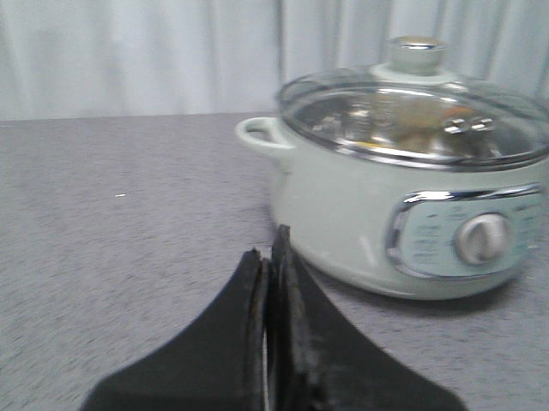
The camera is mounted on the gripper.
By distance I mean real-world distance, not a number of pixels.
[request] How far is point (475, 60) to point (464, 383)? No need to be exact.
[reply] Roughly 0.70 m.
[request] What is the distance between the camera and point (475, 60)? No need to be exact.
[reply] Roughly 0.82 m.
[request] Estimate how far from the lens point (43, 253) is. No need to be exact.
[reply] Roughly 0.40 m.
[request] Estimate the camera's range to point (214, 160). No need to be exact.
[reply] Roughly 0.59 m.
